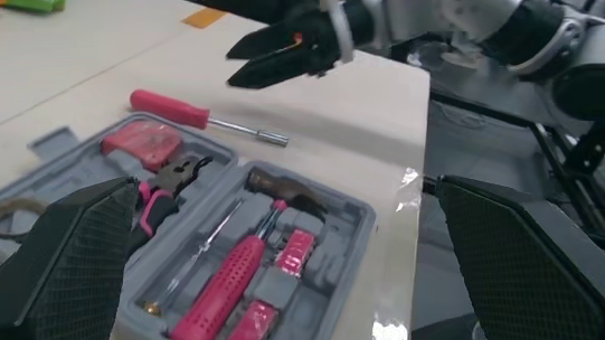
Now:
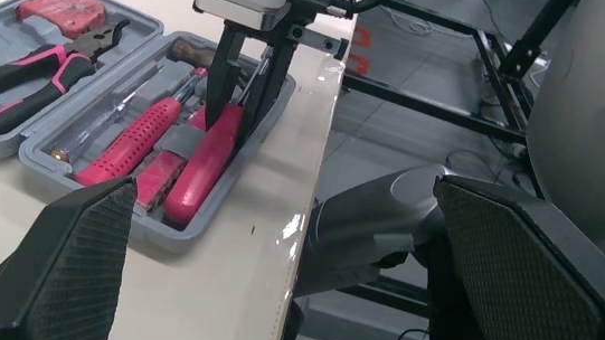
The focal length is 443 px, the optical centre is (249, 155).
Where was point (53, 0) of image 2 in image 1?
[134, 132]
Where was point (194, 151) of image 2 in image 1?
[284, 299]
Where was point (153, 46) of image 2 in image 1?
[231, 178]
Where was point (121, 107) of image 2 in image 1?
[206, 249]
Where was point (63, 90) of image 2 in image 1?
[150, 232]
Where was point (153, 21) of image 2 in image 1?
[227, 150]
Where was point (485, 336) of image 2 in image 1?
on the gripper
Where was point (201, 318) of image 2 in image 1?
out of view
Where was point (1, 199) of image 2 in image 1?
out of view
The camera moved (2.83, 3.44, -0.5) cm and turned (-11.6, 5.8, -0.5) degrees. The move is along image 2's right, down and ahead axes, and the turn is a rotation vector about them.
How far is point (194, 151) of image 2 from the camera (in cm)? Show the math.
In image 1: (284, 299)
Lens distortion: small
Corrected for the turn = (284, 299) rotated by (11.6, -5.8, 0.5) degrees = (238, 205)
Shift in y = 205 - 151 = 54 px
Pixels from centre = 205 - 155 = 50 px
Depth = (focal length · move down - pixels from centre · move ahead) / shift = (443 · 3.44 - 50 · (-0.5)) / 54 = (1523.92 - (-25)) / 54 = 1548.92 / 54 = 28.7 cm
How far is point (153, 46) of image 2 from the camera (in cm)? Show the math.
In image 1: (231, 178)
Lens distortion: small
Corrected for the turn = (231, 178) rotated by (11.6, -5.8, 0.5) degrees = (185, 87)
Shift in y = 87 - 46 = 41 px
Pixels from centre = 87 - 155 = -68 px
Depth = (focal length · move down - pixels from centre · move ahead) / shift = (443 · 3.44 - (-68) · (-0.5)) / 41 = (1523.92 - 34) / 41 = 1489.92 / 41 = 36.3 cm
